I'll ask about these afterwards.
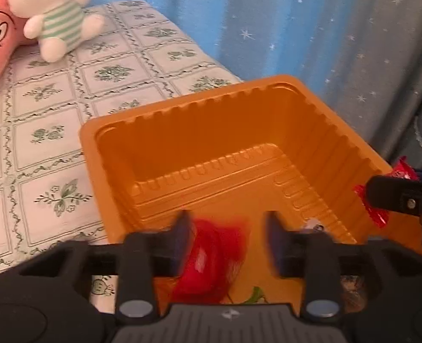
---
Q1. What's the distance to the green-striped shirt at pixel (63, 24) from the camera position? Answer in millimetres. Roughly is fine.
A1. 382 millimetres

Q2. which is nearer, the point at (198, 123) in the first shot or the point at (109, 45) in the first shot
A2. the point at (198, 123) in the first shot

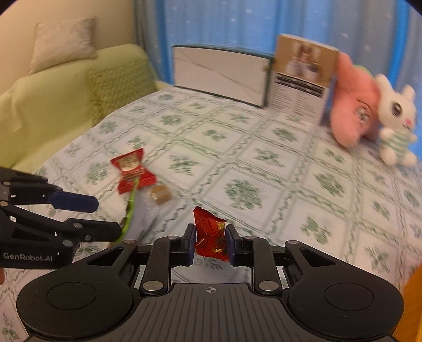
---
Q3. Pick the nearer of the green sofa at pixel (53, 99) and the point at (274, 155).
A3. the point at (274, 155)

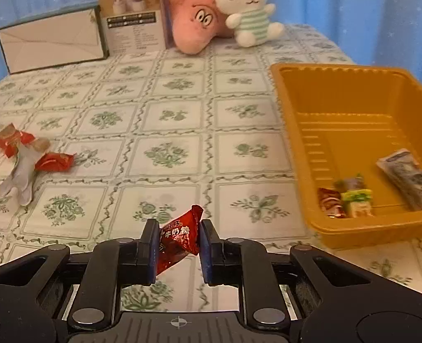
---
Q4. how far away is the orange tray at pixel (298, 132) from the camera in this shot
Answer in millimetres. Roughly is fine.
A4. 272 millimetres

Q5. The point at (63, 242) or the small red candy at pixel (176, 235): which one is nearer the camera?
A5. the small red candy at pixel (176, 235)

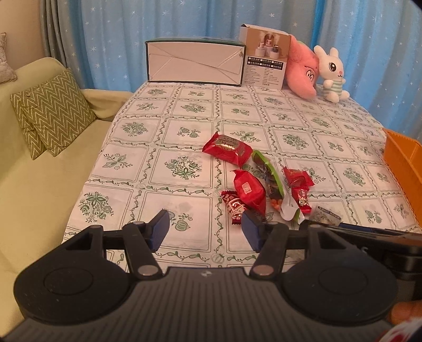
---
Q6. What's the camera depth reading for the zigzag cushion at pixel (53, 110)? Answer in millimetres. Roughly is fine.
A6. 727 millimetres

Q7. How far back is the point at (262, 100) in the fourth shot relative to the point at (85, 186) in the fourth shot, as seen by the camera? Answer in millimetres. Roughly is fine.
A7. 234 millimetres

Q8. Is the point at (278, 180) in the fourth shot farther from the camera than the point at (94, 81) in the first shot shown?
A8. no

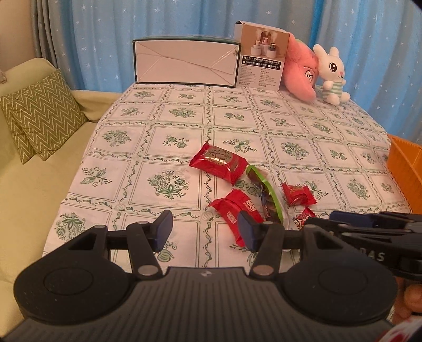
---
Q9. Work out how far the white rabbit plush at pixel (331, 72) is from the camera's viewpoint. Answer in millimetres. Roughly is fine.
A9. 439 millimetres

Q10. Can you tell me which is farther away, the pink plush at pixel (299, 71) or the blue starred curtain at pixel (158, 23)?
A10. the blue starred curtain

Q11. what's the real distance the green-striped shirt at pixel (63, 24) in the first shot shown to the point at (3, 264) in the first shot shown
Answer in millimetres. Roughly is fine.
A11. 328 millimetres

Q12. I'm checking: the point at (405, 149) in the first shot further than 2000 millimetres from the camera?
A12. no

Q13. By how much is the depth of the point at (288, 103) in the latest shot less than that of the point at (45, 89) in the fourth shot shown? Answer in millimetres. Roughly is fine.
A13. 233 millimetres

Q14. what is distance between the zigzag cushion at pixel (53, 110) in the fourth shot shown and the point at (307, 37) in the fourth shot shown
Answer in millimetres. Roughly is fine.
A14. 1184 millimetres

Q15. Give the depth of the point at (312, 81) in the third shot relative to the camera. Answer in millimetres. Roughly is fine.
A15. 384 millimetres

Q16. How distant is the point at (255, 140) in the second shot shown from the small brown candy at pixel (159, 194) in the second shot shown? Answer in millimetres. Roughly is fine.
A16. 186 millimetres

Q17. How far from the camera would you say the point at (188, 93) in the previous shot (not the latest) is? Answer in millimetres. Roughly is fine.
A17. 469 millimetres

